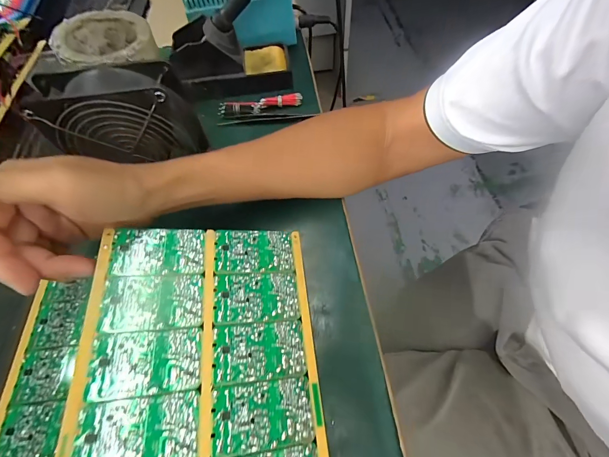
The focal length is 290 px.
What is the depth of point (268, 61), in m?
0.394
